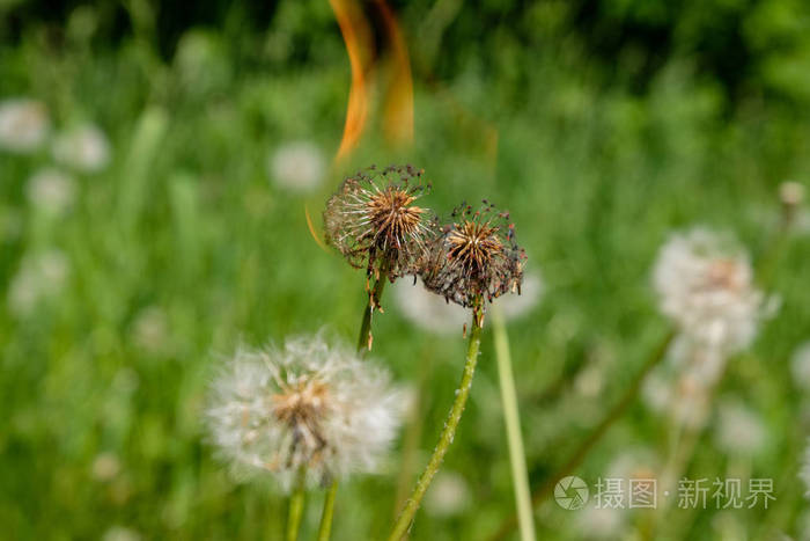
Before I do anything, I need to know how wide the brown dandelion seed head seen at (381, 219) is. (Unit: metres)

0.024 metres

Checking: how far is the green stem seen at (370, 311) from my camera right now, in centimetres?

27.1 centimetres

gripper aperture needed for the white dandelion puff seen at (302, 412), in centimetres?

4.8 centimetres

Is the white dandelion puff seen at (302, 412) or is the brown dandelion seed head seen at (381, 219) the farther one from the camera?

The white dandelion puff

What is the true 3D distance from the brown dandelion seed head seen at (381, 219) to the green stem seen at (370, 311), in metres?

0.021 metres

